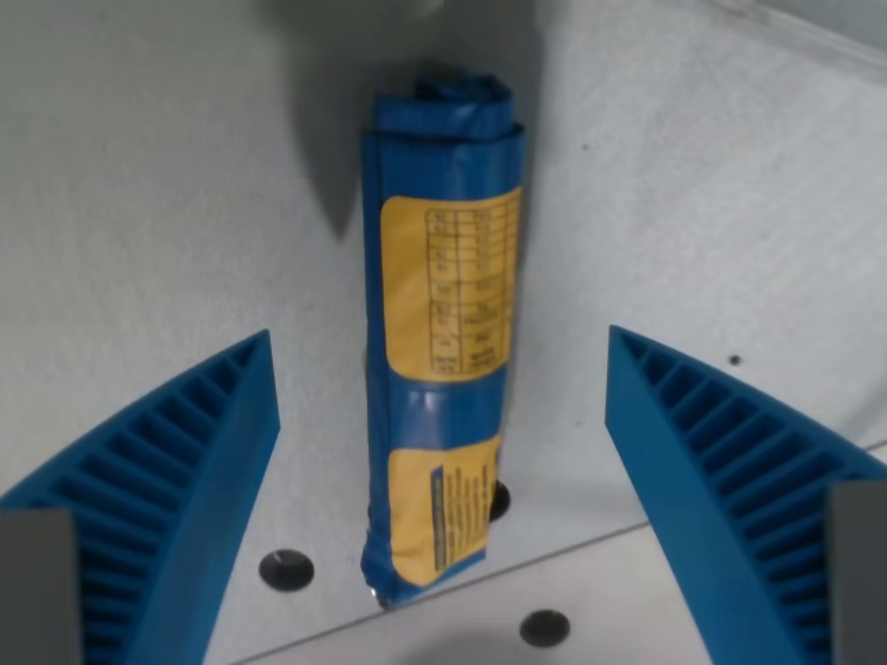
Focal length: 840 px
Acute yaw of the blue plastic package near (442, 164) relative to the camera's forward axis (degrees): 7°
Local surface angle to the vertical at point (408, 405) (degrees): 63°
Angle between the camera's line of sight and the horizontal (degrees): 63°
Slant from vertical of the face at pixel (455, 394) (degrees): 83°
